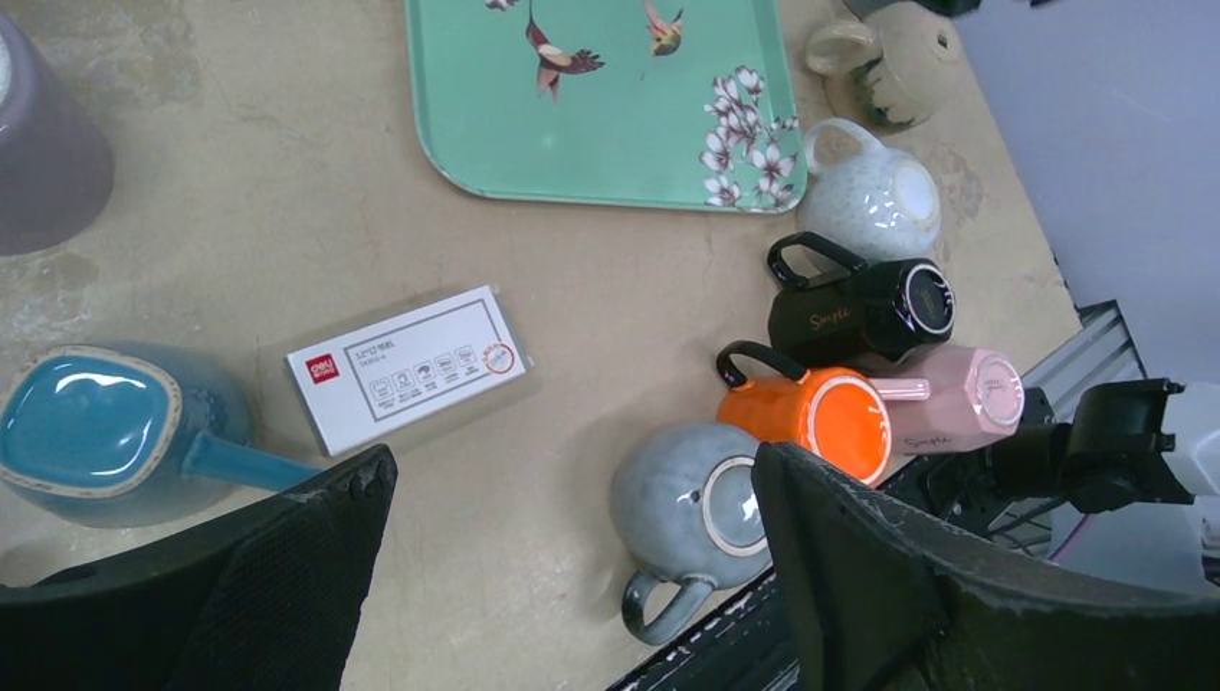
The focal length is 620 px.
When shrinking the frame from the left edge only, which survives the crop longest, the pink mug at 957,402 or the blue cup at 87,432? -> The pink mug.
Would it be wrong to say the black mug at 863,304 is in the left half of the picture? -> Yes.
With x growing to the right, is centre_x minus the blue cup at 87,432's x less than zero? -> No.
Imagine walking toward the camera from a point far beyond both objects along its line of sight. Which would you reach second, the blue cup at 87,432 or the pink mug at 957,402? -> The blue cup.
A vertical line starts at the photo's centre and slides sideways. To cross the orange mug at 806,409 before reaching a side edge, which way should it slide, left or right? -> Right.
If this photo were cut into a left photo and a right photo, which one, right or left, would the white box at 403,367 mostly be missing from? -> Right.
